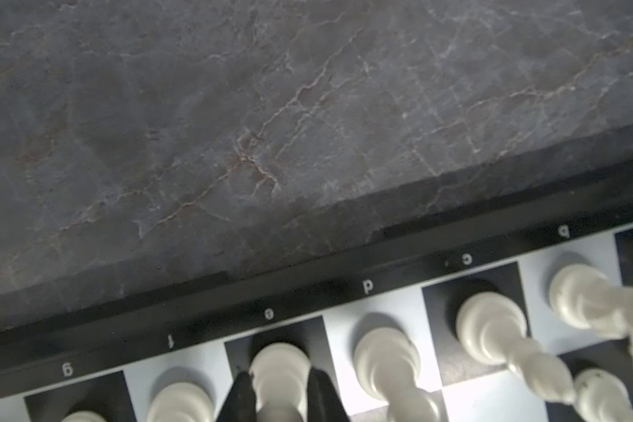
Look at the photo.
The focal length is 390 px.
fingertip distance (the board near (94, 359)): 0.06m.
